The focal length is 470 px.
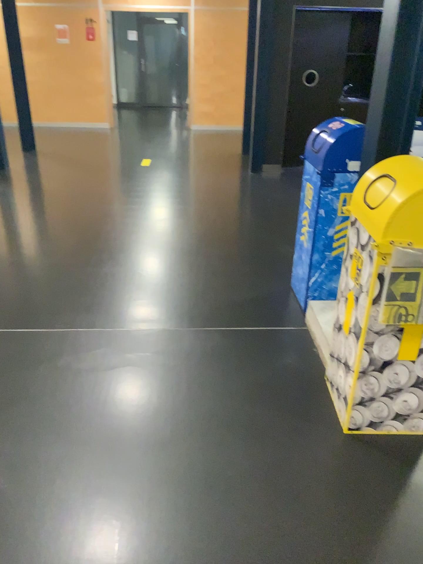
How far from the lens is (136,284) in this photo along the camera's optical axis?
123 inches

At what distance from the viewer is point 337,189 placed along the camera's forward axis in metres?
2.51

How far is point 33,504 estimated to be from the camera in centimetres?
162

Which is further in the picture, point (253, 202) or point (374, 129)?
point (253, 202)

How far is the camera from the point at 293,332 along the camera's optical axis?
8.64 feet

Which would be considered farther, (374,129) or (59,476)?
(374,129)

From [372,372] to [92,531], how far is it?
3.79 feet

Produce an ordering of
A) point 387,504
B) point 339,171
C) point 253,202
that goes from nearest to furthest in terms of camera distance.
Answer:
point 387,504, point 339,171, point 253,202

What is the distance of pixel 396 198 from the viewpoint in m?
1.61

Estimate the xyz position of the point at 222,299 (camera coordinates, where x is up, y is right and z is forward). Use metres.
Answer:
(-0.15, 0.08, 2.96)

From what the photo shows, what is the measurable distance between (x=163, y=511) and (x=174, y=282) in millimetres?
1750

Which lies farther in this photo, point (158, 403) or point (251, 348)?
point (251, 348)

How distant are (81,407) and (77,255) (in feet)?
5.65

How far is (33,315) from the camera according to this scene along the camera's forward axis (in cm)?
275

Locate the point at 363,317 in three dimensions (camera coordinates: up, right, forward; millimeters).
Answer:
(-152, 561, 1721)

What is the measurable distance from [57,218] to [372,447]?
3.43 meters

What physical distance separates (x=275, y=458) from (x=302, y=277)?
1196 millimetres

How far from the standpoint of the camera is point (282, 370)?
233 centimetres

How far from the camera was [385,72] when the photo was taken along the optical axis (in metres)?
1.97

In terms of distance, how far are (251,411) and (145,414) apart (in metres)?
0.46

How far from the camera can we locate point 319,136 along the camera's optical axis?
250 centimetres

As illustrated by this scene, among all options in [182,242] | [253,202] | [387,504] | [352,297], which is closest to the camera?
[387,504]

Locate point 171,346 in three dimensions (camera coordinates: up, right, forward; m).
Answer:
(-0.37, -0.21, 2.50)
